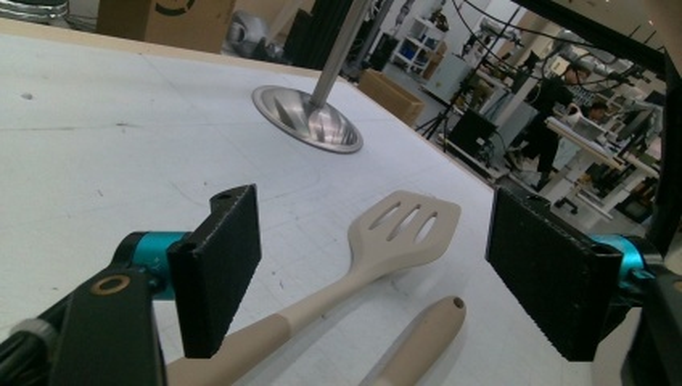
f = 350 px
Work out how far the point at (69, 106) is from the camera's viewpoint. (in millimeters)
That's 242 mm.
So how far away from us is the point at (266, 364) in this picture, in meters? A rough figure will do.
Roughly 0.17 m from the viewpoint.
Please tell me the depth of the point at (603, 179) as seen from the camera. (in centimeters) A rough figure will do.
Depth: 437 cm.
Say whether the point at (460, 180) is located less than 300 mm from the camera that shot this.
no
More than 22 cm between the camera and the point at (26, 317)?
no
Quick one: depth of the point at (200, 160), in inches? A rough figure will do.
10 in.
